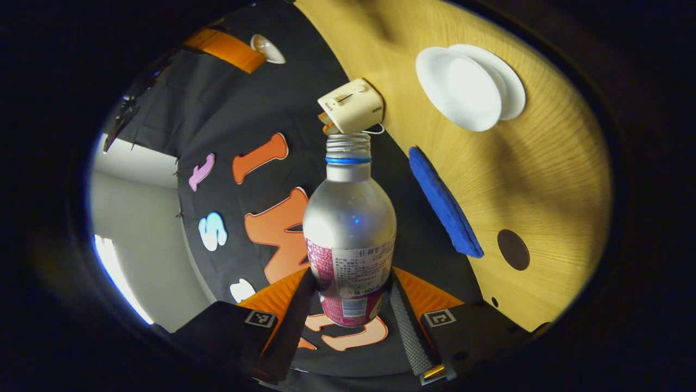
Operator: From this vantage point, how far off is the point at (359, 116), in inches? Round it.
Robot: 17 in
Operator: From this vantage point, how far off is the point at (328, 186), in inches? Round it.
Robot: 4 in
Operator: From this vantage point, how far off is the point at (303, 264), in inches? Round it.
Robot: 21 in
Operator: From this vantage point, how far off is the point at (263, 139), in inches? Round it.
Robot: 23 in
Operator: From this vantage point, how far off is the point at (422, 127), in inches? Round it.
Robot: 12 in
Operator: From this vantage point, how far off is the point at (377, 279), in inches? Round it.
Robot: 4 in
